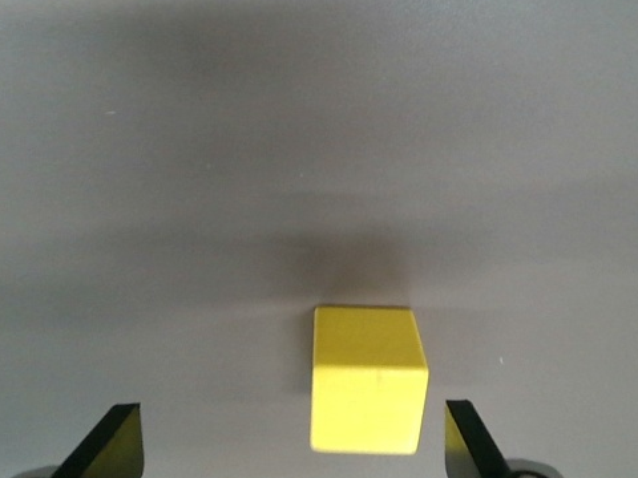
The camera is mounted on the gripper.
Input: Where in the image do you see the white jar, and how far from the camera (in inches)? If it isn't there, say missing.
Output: missing
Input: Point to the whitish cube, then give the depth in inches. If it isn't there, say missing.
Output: missing
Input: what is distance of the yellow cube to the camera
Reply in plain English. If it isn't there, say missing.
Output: Relative to the camera, the yellow cube sits at a depth of 8.6 in.
